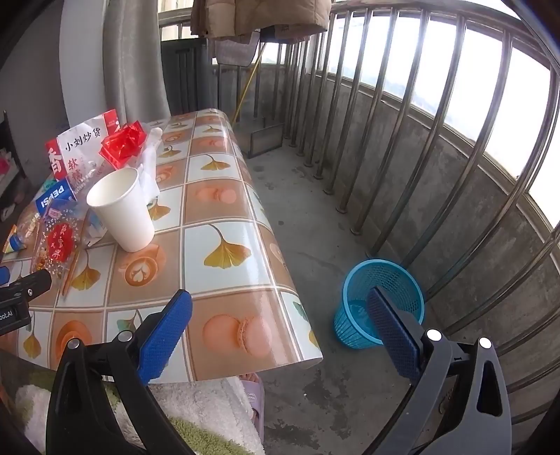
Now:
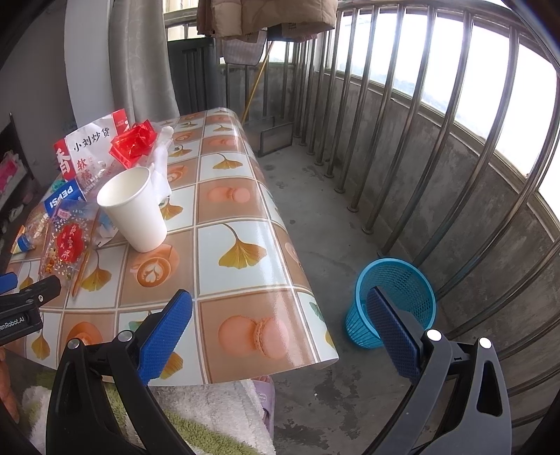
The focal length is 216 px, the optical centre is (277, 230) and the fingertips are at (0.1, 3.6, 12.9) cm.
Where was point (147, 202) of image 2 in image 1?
[136, 203]
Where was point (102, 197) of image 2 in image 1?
[91, 197]
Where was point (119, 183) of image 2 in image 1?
[108, 183]
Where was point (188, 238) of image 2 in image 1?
[175, 238]
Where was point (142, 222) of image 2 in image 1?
[130, 222]
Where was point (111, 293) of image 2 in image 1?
[100, 292]
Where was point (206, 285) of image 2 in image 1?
[191, 284]
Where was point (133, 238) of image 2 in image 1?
[121, 238]
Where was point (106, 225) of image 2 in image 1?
[95, 225]
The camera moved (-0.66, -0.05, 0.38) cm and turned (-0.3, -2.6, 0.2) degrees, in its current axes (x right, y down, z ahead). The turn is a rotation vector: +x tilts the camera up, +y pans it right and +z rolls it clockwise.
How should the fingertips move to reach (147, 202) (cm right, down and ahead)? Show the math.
In image 1: (136, 203)
Lens distortion: too large to triangulate
Depth ≈ 19.3 cm
Right of the camera ≈ -13.5 cm
Down from the camera ≈ -2.9 cm
From the fingertips = (right, down, depth) − fingertips = (-13.5, -2.9, 19.3) − (0.1, 3.6, 12.9) = (-13.6, -6.5, 6.4) cm
Would the fingertips close on that exact spot? no
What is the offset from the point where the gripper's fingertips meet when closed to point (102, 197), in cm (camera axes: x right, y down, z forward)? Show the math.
In image 1: (91, 197)
Lens distortion: too large to triangulate
Depth ≈ 17.9 cm
Right of the camera ≈ -19.6 cm
Down from the camera ≈ -3.7 cm
From the fingertips = (right, down, depth) − fingertips = (-19.6, -3.7, 17.9) − (0.1, 3.6, 12.9) = (-19.7, -7.3, 5.0) cm
Would the fingertips close on that exact spot? no
